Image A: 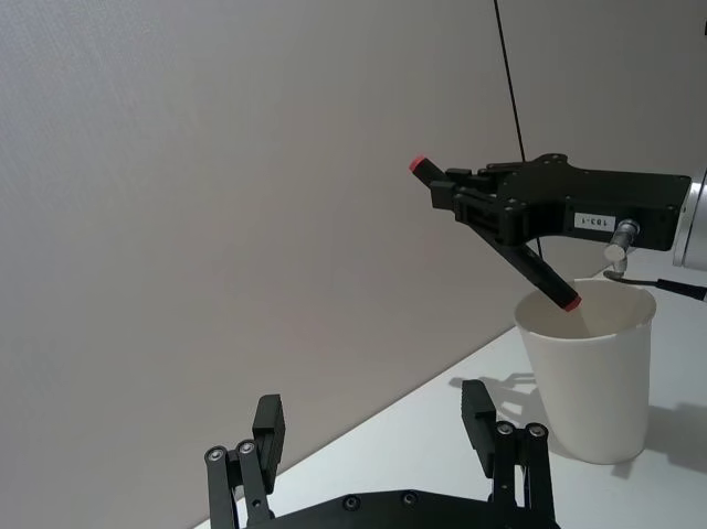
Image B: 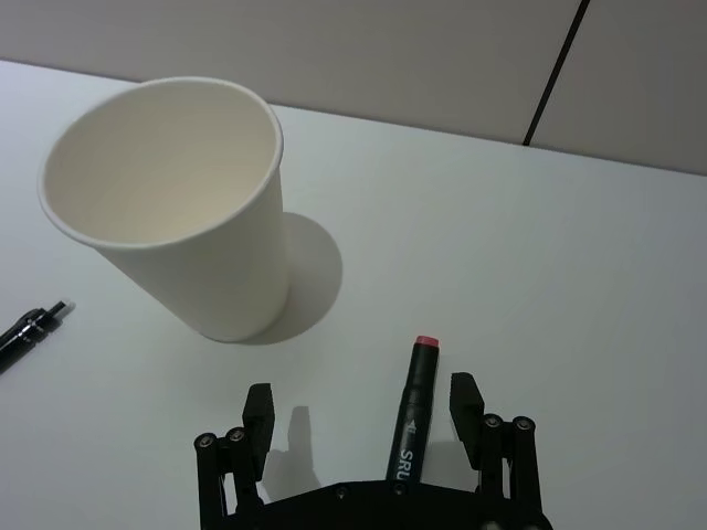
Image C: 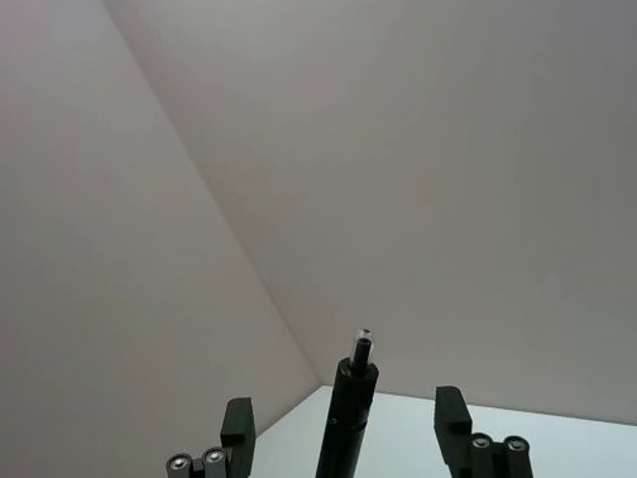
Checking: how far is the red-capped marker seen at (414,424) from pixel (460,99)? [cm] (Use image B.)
21.1
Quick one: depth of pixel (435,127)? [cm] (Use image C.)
42.4
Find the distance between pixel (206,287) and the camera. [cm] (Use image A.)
33.3
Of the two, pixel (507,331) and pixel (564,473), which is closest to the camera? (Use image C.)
pixel (564,473)
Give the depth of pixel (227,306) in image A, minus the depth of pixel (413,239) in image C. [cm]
-16.7
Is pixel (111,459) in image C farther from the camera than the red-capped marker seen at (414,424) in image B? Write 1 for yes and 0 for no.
1
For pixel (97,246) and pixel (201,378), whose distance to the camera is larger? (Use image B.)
pixel (201,378)
